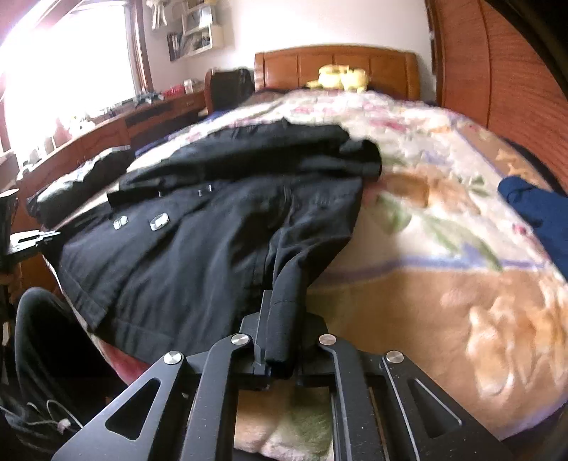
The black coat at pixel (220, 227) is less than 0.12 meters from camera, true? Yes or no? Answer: No
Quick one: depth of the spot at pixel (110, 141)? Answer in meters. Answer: Its depth is about 0.939 meters.
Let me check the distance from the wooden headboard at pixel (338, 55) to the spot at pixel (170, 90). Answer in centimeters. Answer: Best guess: 146.1 centimeters.
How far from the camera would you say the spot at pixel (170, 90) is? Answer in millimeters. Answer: Maybe 1440 millimeters.
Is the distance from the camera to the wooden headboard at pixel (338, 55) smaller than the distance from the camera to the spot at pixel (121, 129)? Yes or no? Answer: No
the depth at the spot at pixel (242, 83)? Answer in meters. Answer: Its depth is about 1.497 meters.
